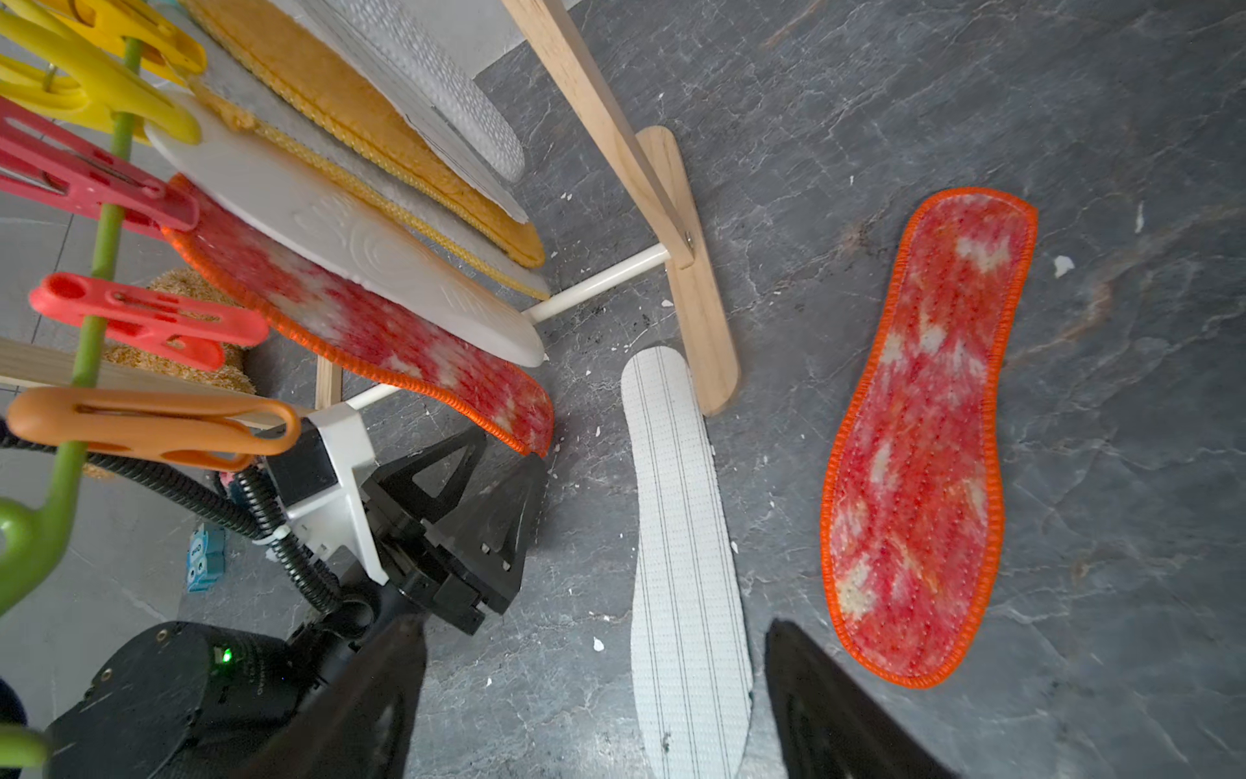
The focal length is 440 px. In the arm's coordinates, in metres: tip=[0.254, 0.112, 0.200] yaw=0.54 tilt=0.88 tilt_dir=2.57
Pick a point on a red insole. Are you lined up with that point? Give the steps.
Red insole: at (910, 496)
Spot straight below the gripper: (758, 575)
Error right in the picture: about 0.081 m
Error up in the picture: about 0.040 m
Picture right, in the arm's axes = (cos(yaw), sin(yaw)) = (cos(0.54), sin(0.54)) = (0.858, 0.514)
Picture up, in the arm's axes = (-sin(yaw), cos(yaw)) = (-0.514, 0.858)
Move = error right * picture right + error up * picture up = 0.081 * (0.858, 0.514) + 0.040 * (-0.514, 0.858) = (0.049, 0.076) m
New position = tip + move = (0.254, 0.112) + (0.049, 0.076) = (0.303, 0.188) m
Length of the move = sqrt(0.049^2 + 0.076^2) = 0.090 m
Lined up (within 0.02 m)? 0.090 >= 0.02, so no
